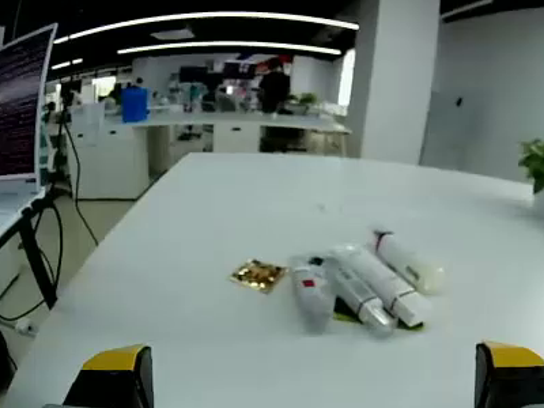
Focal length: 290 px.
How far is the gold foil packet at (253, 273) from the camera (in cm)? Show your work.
Real size ≈ 6.3 cm
Edges: (237, 268), (278, 281)
Size in pixels = √((278 - 237)² + (281 - 268)²) = 43 px
Distance = focal length · real size / size in pixels = 290 · 6.3 / 43 = 42.5 cm
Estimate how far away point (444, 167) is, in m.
3.17
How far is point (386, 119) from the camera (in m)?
2.70
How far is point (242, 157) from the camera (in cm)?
107.9
